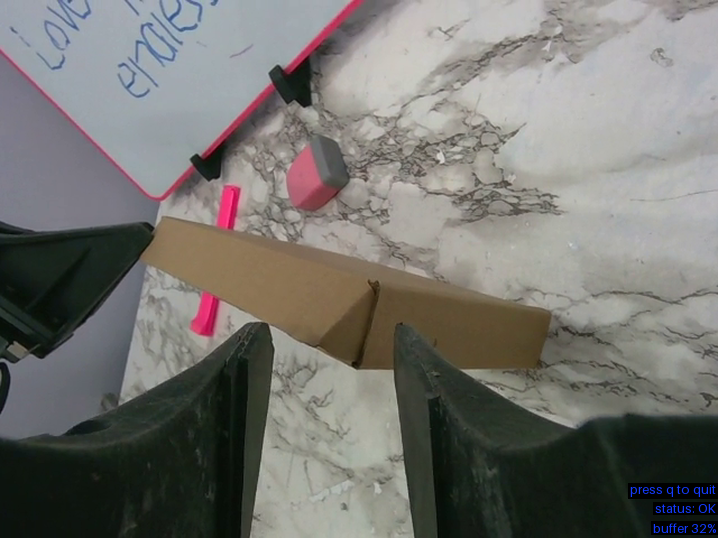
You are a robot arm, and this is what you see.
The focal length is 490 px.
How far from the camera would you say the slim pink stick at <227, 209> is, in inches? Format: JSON {"result_in": 19.7}
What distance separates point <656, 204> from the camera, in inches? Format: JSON {"result_in": 8.8}
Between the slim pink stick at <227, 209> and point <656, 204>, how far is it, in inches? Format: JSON {"result_in": 15.3}
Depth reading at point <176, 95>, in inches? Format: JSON {"result_in": 18.6}
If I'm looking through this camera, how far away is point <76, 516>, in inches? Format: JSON {"result_in": 1.9}
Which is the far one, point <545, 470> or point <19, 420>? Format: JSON {"result": "point <19, 420>"}
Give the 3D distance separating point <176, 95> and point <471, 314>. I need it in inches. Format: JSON {"result_in": 15.7}
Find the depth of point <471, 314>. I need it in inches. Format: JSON {"result_in": 8.1}
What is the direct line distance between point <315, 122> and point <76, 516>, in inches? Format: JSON {"result_in": 15.7}
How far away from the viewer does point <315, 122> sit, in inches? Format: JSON {"result_in": 16.5}
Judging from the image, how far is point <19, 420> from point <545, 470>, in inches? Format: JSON {"result_in": 31.4}
